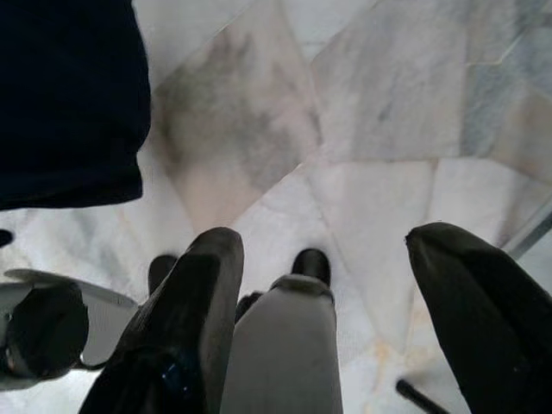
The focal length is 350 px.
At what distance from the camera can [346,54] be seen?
629 millimetres

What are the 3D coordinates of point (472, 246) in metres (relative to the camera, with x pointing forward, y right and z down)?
(0.078, 0.044, 0.010)

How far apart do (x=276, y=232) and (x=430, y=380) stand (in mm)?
379

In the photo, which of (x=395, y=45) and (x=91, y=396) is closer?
(x=91, y=396)

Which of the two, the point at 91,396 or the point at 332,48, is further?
the point at 332,48

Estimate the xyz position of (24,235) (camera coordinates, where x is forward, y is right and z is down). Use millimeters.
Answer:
(692, -508, 69)

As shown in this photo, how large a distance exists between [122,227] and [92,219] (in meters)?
0.063

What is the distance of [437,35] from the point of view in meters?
0.615

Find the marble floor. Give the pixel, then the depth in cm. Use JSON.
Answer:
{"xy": [372, 111], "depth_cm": 62.3}

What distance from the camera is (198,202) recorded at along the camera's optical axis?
2.146 ft

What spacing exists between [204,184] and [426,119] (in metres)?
0.417

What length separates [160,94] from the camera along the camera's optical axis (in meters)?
0.662

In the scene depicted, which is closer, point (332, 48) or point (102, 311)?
point (102, 311)

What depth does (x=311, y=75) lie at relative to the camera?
635 mm

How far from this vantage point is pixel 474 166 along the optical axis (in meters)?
0.606

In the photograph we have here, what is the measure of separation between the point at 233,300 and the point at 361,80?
0.611 m

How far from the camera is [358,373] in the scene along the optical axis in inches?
24.55

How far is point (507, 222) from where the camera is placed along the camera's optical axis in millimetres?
596
